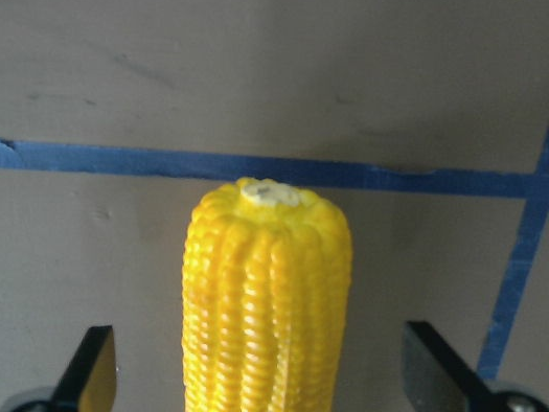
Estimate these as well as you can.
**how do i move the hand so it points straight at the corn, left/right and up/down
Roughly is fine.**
0.00 m right, 0.03 m up.

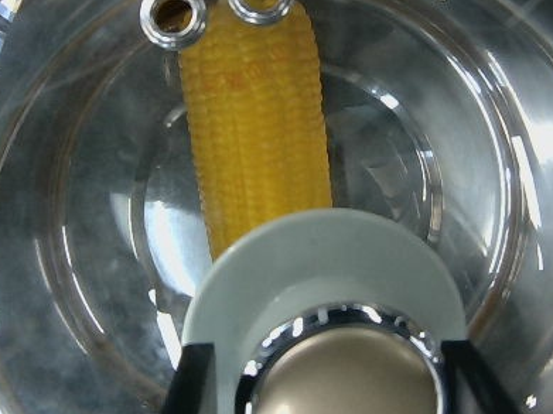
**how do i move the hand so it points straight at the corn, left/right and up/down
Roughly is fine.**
0.02 m left, 0.07 m up.

